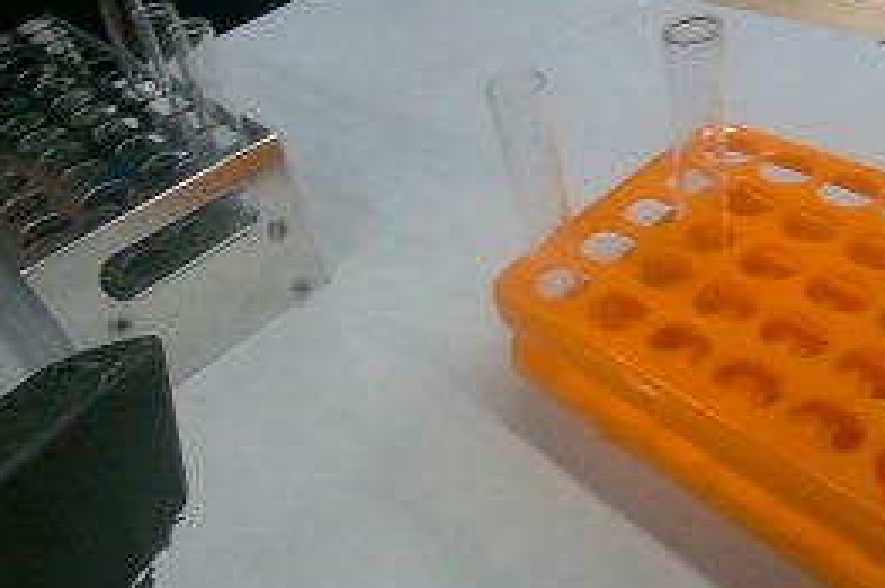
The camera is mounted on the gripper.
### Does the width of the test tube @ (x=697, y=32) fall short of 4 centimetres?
Yes.

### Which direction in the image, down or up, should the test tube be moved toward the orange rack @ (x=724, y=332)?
Down.

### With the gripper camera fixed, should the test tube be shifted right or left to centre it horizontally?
Left.

